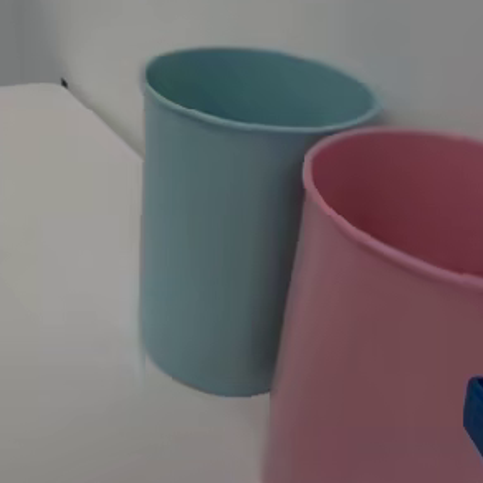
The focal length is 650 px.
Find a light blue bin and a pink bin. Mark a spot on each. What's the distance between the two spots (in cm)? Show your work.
Light blue bin: at (224, 154), depth ≈ 38.7 cm
Pink bin: at (402, 272), depth ≈ 27.0 cm
Offset in the image plane ≈ 9.5 cm
Depth offset = 38.7 - 27.0 = 11.7 cm
Distance = sqrt(offset in the image plane^2 + depth offset^2) = sqrt(9.5^2 + 11.7^2) = 15.1 cm
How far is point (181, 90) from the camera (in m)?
0.499
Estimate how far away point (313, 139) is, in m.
0.383
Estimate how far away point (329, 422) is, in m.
0.342
